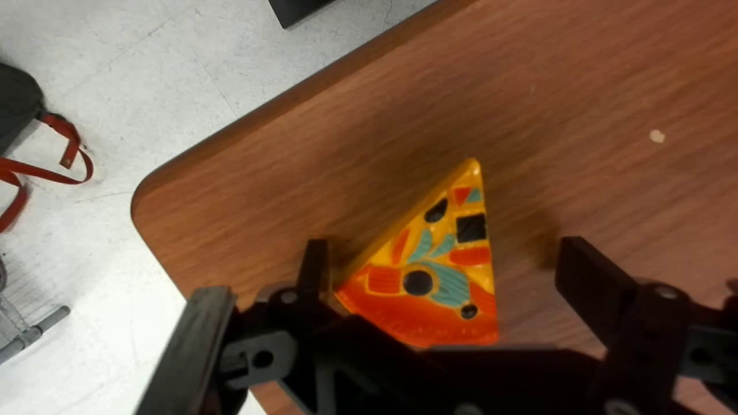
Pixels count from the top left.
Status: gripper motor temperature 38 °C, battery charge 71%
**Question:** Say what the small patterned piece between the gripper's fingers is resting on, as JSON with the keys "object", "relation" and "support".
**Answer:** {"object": "patterned piece", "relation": "on", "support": "wooden table"}

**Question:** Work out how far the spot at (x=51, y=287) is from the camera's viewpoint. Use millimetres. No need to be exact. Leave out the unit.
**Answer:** 983

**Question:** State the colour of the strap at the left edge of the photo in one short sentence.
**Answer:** The strap is red.

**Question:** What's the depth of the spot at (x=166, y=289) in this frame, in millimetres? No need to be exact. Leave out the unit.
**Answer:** 979

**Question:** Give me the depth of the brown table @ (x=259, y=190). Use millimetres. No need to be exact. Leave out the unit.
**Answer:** 162

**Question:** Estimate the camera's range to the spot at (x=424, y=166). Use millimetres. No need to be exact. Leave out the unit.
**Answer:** 157

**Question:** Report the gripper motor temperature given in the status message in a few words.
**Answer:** 38 °C

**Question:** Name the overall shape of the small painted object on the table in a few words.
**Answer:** Roughly a triangle

